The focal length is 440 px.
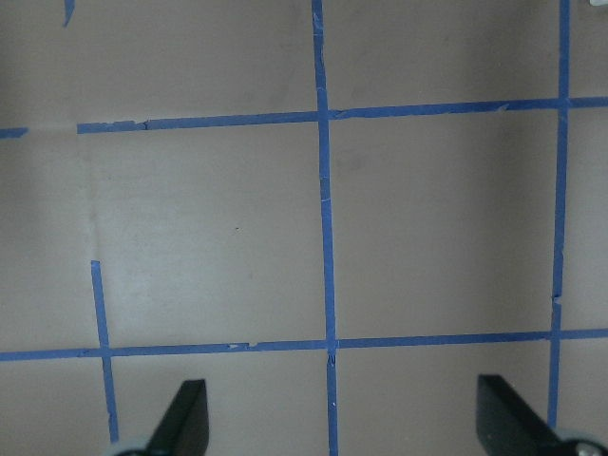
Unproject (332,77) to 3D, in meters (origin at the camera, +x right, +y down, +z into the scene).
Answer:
(0.027, -0.149, 0.436)

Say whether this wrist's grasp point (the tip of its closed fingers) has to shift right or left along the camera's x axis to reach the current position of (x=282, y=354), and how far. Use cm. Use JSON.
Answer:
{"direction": "left", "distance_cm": 3.7}

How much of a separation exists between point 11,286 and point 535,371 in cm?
57.0

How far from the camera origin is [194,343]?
0.478 m

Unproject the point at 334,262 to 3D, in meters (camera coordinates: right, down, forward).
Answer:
(0.030, 0.036, 0.462)

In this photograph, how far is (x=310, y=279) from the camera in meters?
0.465

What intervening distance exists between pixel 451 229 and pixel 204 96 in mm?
284

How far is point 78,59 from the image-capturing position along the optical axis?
439 mm

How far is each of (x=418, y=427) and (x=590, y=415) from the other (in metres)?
0.188

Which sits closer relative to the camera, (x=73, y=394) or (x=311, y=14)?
(x=311, y=14)

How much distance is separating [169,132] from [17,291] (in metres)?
0.240

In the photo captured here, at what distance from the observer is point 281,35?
431mm

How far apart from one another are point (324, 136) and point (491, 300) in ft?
0.803

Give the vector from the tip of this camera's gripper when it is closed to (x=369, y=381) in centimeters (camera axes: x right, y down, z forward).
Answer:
(5.7, 10.9, 31.9)

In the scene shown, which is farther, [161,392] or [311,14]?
[161,392]

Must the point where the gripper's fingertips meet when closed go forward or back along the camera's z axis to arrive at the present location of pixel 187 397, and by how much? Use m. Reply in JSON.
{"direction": "back", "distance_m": 0.028}

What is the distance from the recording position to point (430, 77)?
43.4 centimetres

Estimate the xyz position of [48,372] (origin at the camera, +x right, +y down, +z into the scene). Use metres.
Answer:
(-0.284, 0.160, 0.487)

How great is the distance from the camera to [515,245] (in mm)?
455

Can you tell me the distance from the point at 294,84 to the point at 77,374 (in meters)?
0.391

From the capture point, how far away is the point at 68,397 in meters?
0.490

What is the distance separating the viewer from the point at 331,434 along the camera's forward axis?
0.489 metres

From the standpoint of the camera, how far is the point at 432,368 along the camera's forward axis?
0.476 m

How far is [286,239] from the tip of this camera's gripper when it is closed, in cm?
30.5

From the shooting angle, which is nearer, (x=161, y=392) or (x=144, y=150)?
(x=144, y=150)
